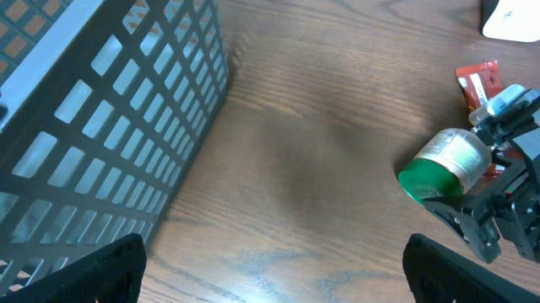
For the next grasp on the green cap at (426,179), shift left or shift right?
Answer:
right
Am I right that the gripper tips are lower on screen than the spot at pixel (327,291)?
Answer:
no
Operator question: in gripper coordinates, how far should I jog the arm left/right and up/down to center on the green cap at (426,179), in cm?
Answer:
17.1 cm right, 8.8 cm down
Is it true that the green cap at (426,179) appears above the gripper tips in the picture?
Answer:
yes
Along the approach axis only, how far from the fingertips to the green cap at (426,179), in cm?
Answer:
18.7 cm
